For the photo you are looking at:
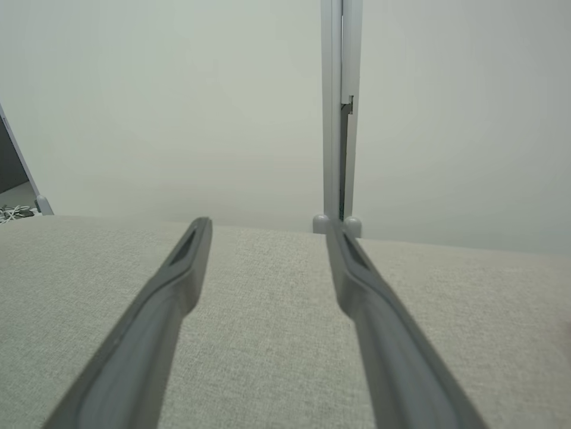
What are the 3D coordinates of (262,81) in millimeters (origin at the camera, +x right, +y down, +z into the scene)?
(-49, -271, 590)

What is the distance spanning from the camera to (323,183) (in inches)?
25.77

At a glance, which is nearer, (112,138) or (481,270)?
(481,270)

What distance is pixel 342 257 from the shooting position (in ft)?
0.289

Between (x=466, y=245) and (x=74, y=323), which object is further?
(x=466, y=245)

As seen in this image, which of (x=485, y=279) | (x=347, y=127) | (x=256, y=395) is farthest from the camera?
(x=347, y=127)

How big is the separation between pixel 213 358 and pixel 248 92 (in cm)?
53.4

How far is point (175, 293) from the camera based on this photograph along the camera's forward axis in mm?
76

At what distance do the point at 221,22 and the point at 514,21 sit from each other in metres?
0.498

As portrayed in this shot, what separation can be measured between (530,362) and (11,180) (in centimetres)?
251.7

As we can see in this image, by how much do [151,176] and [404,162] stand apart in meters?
0.637

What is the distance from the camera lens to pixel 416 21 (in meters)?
0.474

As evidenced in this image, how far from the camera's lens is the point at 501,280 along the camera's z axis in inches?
11.52

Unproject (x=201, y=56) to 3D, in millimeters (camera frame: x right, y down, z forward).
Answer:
(-178, -333, 599)

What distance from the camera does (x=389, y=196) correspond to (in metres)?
0.624

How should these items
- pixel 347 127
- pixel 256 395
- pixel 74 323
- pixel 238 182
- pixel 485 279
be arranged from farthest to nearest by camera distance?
pixel 238 182
pixel 347 127
pixel 485 279
pixel 74 323
pixel 256 395

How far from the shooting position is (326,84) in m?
0.560

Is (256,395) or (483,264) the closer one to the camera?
(256,395)

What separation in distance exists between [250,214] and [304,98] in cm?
31.0

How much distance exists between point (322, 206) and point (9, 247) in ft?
1.888

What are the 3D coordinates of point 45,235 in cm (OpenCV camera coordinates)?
(-39.2, 3.4, 45.0)

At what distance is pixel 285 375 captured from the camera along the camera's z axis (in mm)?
207

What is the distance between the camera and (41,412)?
0.618 feet
